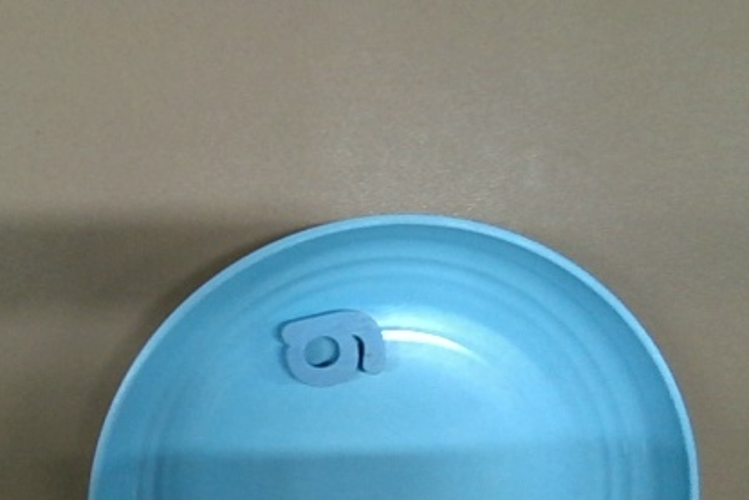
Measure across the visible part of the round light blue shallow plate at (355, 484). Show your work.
Real size ~ 19.2 cm
Edge pixels: (92, 484), (695, 484)
Apparent size = 695 - 92 = 603 px
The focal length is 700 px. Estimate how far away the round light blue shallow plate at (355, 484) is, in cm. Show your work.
Depth = focal length * real size / apparent size = 700 * 19.2 / 603 = 22.3 cm
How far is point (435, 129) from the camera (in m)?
0.231
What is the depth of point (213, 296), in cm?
21.1
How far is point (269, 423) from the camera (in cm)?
23.6
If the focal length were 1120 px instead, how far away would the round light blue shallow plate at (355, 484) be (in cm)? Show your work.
Depth = focal length * real size / apparent size = 1120 * 19.2 / 603 = 35.7 cm
